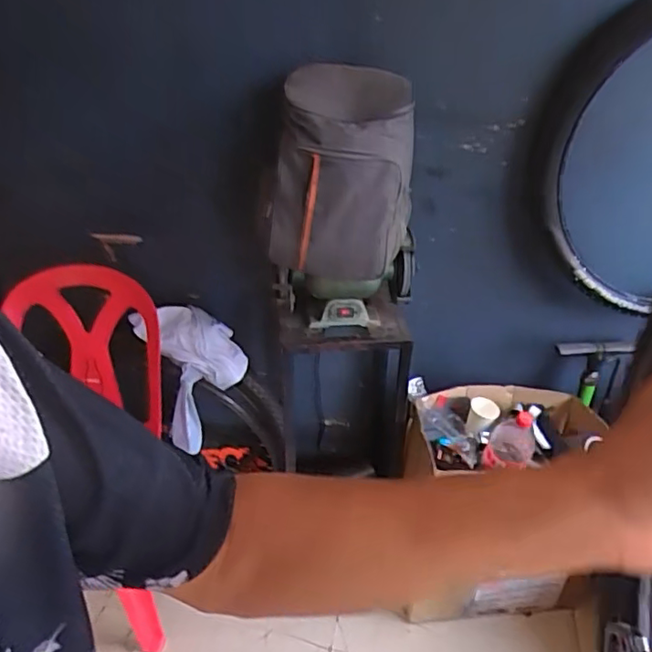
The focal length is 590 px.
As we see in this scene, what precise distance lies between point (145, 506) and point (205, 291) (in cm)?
131.6

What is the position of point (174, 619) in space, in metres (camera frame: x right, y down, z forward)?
(-0.360, 0.699, 1.414)

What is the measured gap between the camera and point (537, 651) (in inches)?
55.33

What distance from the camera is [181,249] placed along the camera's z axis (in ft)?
5.14

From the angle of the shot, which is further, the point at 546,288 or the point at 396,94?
the point at 546,288

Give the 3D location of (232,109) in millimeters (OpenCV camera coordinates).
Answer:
(-196, -455, 1245)

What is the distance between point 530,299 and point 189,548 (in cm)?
117.9

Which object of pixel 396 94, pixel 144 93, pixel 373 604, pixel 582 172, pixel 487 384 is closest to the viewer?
pixel 373 604

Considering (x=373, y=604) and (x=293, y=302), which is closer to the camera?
(x=373, y=604)

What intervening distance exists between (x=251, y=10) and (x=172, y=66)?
258mm

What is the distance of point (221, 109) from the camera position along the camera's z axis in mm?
1262

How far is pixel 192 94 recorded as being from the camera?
1278 millimetres

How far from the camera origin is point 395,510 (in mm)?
323

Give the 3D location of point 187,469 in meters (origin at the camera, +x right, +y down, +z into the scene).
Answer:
(-0.080, 0.083, 0.341)

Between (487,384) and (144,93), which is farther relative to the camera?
(487,384)

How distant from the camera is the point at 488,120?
3.797 ft

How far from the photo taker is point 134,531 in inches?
12.49

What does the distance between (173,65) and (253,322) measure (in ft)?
2.13

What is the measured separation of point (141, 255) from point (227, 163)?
417mm

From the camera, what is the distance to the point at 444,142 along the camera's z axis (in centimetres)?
124.0

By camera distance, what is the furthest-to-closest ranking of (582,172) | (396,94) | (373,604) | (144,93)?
1. (144,93)
2. (582,172)
3. (396,94)
4. (373,604)

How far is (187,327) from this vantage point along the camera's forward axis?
1440 millimetres

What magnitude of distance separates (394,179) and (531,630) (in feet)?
3.73
